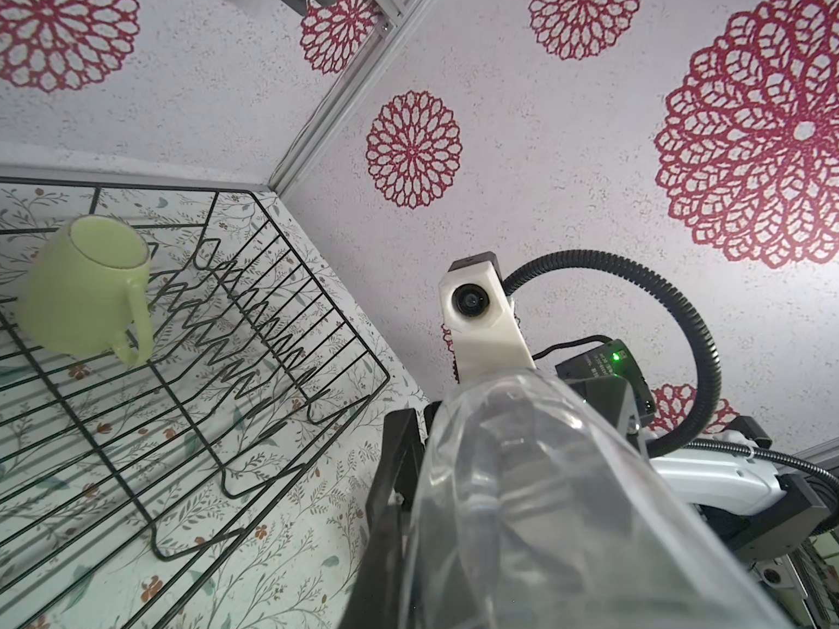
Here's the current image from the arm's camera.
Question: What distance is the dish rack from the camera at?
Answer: About 31.2 cm.

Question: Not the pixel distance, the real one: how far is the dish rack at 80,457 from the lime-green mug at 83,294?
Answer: I get 13.2 cm.

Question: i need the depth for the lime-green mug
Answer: About 29.6 cm from the camera.

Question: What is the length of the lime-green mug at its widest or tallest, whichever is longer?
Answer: About 12.2 cm, I think.

